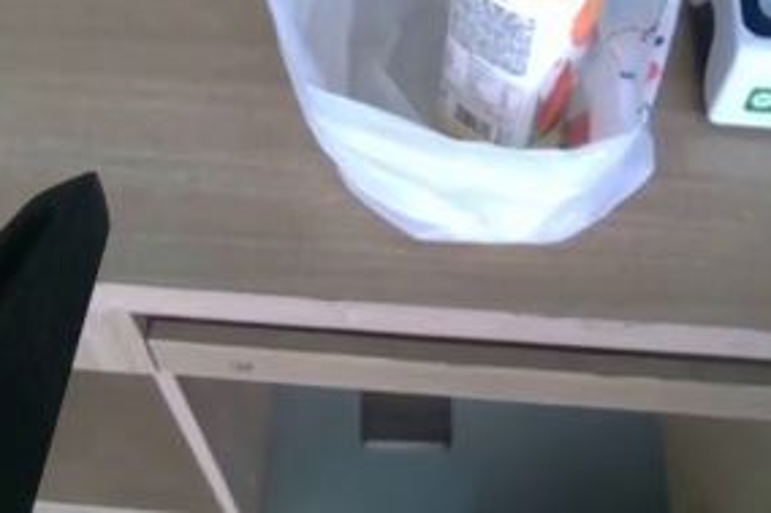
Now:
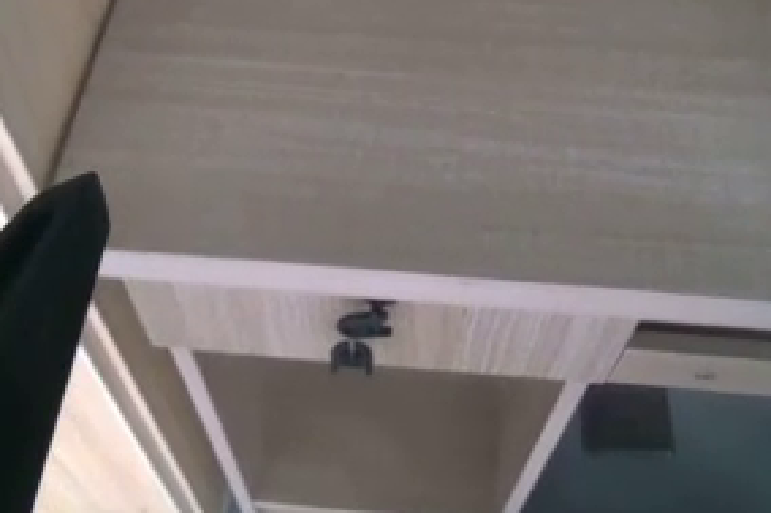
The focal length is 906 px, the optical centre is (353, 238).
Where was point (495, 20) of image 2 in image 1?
[23, 12]
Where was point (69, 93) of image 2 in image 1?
out of view
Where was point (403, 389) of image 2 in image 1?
hidden
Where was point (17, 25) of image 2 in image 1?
out of view
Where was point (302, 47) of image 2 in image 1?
out of view
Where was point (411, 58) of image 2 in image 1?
out of view
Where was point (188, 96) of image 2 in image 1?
out of view
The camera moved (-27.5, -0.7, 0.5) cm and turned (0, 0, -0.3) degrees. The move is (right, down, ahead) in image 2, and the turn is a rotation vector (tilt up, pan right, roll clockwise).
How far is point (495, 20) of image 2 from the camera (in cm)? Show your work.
In image 1: (23, 12)
Lens distortion: small
Corrected for the turn = (23, 12) rotated by (0, 0, 0.3) degrees = (24, 10)
Disparity in x = 24 - 495 = -471 px
Pixels from centre = 24 - 353 = -329 px
Depth = (focal length * move right - pixels from centre * move ahead) / disparity = (906 * (-27.5) - (-329) * 0.5) / (-471) = (-24915 - (-164.5)) / (-471) = -24750.5 / (-471) = 52.5 cm
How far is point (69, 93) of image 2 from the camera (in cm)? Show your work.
In image 1: out of view, so can't triangulate
Depth by eye: about 48.2 cm
